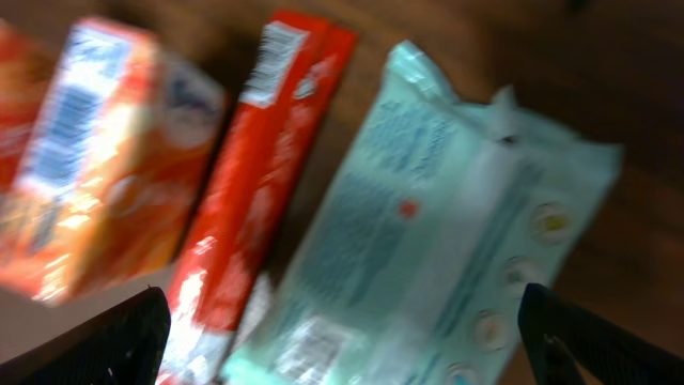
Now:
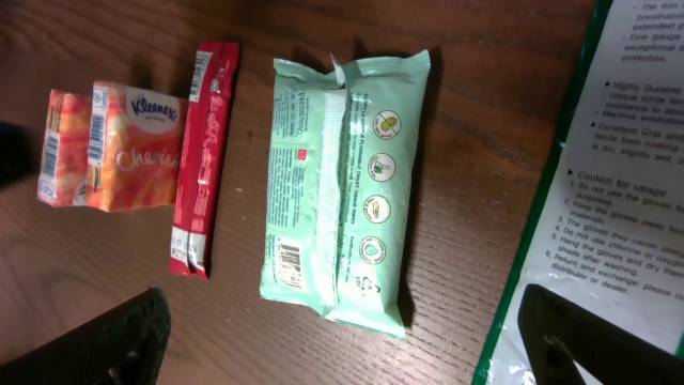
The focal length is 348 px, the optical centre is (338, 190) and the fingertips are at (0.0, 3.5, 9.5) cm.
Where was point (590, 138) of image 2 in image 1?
out of view
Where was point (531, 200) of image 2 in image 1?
out of view
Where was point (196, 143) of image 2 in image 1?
[248, 175]
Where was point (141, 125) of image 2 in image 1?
[171, 130]
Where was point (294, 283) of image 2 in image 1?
out of view
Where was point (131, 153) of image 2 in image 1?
[141, 181]
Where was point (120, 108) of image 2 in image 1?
[149, 90]
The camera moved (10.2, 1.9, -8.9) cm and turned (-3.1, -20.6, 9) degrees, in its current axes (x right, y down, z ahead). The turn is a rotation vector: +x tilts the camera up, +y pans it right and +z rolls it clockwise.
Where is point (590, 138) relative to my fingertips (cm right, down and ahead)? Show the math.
Match in image 1: out of view, so can't triangulate
Depth by eye ≈ 12.6 cm
Right of the camera = (x − centre x) × depth / focal length = (590 − 338) × 12.6 / 348 = 9.1 cm
Down from the camera = (y − centre y) × depth / focal length = (138 − 190) × 12.6 / 348 = -1.9 cm
From the fingertips = (right, down, depth) − fingertips = (9.1, -1.9, 12.6) − (0.0, 3.5, 9.5) = (9.1, -5.4, 3.1) cm
Is that point where the fingertips would close? no
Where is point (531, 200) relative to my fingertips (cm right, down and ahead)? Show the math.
Match in image 1: out of view, so can't triangulate
Depth by eye ≈ 14.4 cm
Right of the camera = (x − centre x) × depth / focal length = (531 − 338) × 14.4 / 348 = 8.0 cm
Down from the camera = (y − centre y) × depth / focal length = (200 − 190) × 14.4 / 348 = 0.4 cm
From the fingertips = (right, down, depth) − fingertips = (8.0, 0.4, 14.4) − (0.0, 3.5, 9.5) = (8.0, -3.1, 4.9) cm
Is that point where the fingertips would close? no
